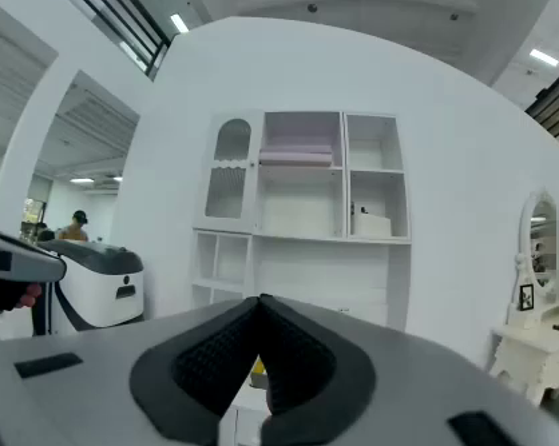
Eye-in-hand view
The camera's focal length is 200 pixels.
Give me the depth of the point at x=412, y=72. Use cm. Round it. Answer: 113 centimetres or so.
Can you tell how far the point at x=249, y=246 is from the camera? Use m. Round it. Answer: Close to 0.87 metres.
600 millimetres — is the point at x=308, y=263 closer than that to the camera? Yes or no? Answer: no
